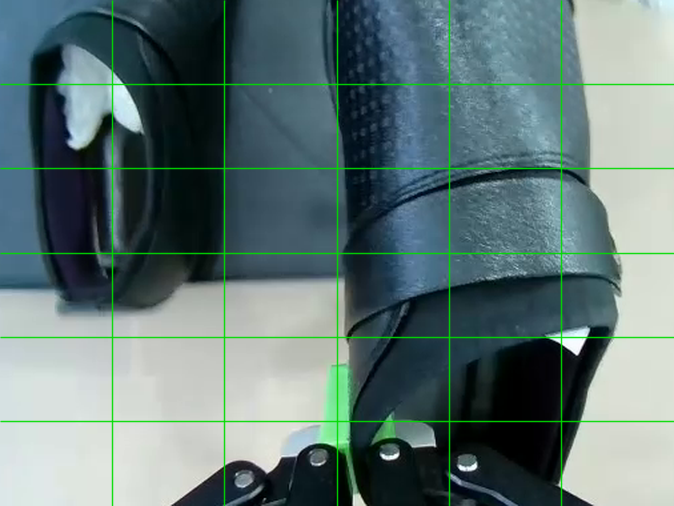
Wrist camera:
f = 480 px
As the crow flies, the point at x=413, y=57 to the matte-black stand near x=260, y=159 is 0.169 m.
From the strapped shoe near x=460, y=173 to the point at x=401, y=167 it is 0.013 m.
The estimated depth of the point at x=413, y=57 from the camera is 0.102 m.
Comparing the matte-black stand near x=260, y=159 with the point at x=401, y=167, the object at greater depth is the matte-black stand near x=260, y=159.
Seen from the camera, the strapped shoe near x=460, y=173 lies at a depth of 0.095 m.
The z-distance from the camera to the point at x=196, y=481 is 0.329 m.
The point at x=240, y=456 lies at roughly 0.327 m from the camera.
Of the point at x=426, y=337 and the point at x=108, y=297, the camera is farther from the point at x=108, y=297.
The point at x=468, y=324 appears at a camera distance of 0.091 m.
